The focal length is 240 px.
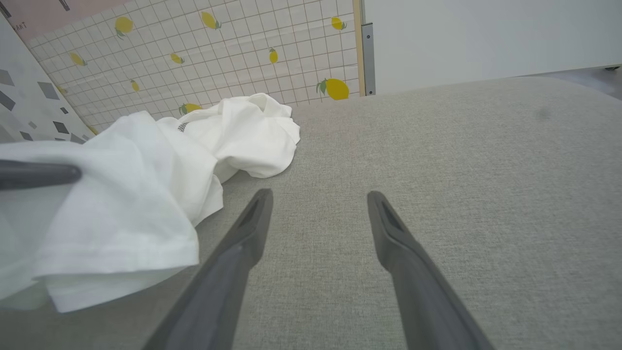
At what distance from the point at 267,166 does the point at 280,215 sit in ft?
0.190

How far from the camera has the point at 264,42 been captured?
769mm

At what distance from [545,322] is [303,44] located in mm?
825

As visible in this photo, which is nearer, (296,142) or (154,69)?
(296,142)

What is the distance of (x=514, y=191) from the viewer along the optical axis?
0.189 m

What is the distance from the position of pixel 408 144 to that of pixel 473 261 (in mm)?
137

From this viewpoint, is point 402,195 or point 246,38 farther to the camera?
point 246,38

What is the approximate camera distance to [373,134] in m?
0.286

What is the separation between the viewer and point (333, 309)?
0.491 feet

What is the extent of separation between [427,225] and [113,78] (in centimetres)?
117.9

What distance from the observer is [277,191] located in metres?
0.235

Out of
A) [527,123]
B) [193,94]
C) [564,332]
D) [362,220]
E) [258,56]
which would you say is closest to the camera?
[564,332]

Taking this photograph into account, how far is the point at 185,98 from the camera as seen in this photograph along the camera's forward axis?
91.9 centimetres

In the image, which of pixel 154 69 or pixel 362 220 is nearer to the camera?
pixel 362 220

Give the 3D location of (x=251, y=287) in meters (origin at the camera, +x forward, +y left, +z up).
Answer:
(0.167, 0.043, -0.079)

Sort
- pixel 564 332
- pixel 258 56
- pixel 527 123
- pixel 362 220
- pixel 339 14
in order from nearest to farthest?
pixel 564 332, pixel 362 220, pixel 527 123, pixel 339 14, pixel 258 56

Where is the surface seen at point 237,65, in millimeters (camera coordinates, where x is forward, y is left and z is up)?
(825, 258, 379)

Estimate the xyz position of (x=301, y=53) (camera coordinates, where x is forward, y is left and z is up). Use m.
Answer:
(0.778, 0.036, 0.398)

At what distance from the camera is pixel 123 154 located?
0.463 feet

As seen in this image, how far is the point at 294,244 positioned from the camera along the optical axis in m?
0.188

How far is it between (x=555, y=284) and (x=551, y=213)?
59 mm

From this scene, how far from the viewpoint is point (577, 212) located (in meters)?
0.167

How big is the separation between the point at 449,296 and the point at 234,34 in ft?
2.951
